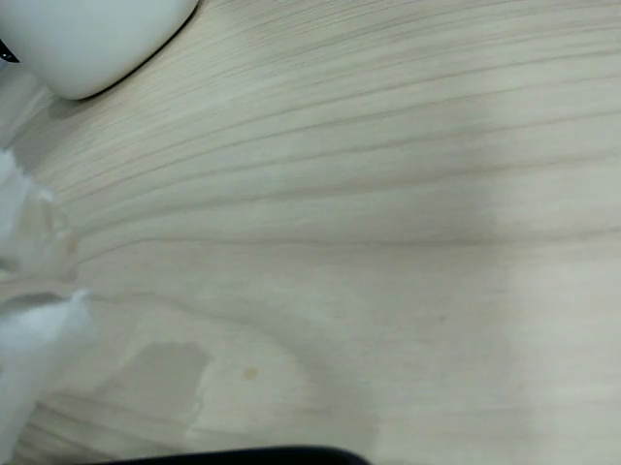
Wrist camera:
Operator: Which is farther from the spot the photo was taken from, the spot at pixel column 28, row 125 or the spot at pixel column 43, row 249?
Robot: spot at pixel column 28, row 125
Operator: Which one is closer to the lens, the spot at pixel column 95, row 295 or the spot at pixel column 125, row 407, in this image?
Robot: spot at pixel column 125, row 407
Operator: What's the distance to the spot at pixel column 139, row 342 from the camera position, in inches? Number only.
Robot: 3.9
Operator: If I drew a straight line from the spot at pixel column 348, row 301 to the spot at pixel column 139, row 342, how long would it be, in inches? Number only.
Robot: 1.6
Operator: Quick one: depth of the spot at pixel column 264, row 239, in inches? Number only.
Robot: 3.9
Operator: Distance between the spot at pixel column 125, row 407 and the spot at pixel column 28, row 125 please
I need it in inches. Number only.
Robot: 7.9
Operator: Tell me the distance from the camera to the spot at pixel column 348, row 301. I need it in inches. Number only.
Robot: 3.3
